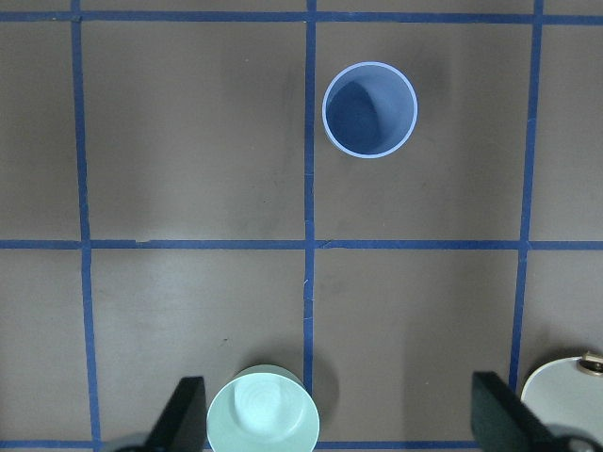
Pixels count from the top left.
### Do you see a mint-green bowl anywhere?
yes

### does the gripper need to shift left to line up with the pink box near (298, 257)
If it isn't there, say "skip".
skip

